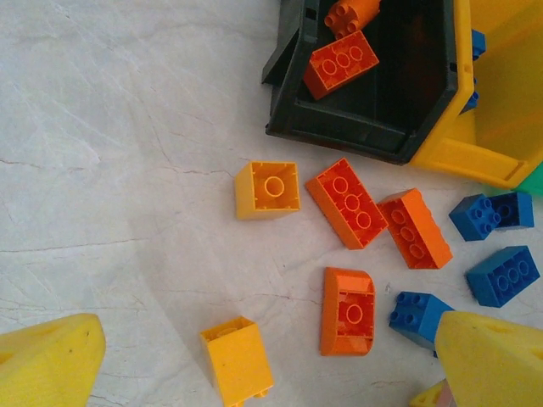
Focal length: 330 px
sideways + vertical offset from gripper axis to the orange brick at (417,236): 11.8 centimeters right; 6.4 centimeters down
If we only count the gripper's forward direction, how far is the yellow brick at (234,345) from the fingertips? 6.8 centimeters
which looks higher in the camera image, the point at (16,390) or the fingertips The fingertips
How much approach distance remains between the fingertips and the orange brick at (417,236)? 15.4 centimeters
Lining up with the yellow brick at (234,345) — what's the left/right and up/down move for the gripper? 1.9 centimeters left; 8.5 centimeters down
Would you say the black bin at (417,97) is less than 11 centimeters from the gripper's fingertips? No
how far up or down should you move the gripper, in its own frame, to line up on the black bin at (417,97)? 3.5 centimeters up
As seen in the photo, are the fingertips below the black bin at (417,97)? Yes
